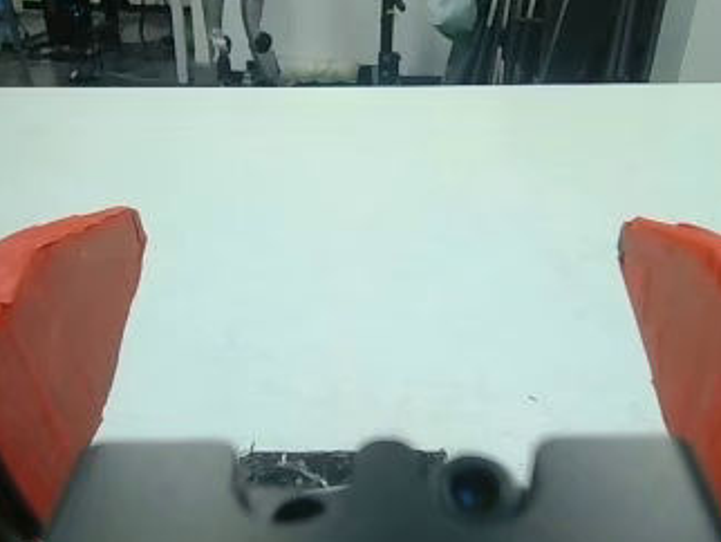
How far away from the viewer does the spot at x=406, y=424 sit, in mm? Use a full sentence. The spot at x=406, y=424 appears at a camera distance of 216 millimeters.
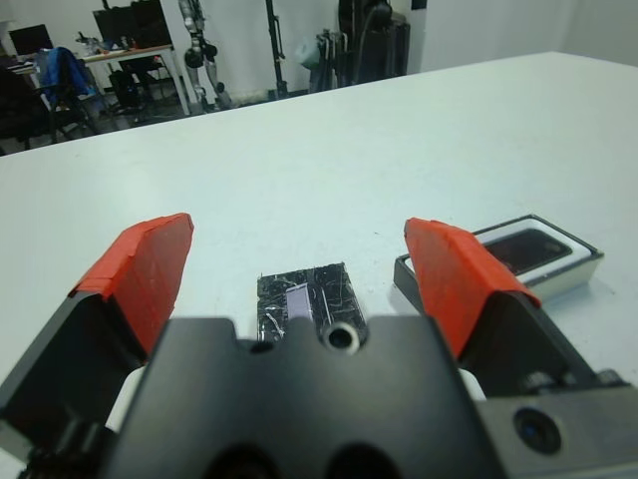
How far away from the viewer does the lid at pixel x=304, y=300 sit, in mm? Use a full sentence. The lid at pixel x=304, y=300 appears at a camera distance of 153 millimeters.
